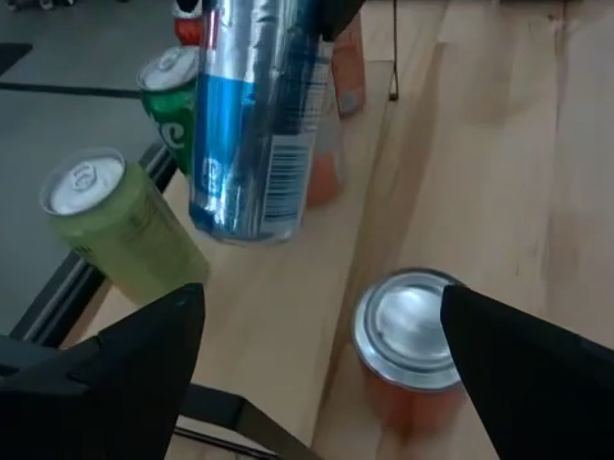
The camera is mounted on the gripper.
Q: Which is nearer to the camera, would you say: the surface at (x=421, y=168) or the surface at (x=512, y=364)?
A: The surface at (x=512, y=364)
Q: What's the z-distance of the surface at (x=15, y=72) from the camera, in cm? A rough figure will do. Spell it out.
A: Two hundred sixty-four centimetres
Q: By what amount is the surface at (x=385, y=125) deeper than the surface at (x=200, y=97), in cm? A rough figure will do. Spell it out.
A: Thirty centimetres
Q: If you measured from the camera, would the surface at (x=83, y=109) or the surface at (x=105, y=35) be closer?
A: The surface at (x=83, y=109)
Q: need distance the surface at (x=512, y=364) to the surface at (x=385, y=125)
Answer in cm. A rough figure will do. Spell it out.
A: Forty-one centimetres
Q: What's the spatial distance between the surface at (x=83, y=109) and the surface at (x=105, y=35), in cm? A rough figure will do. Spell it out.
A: Eighty-two centimetres
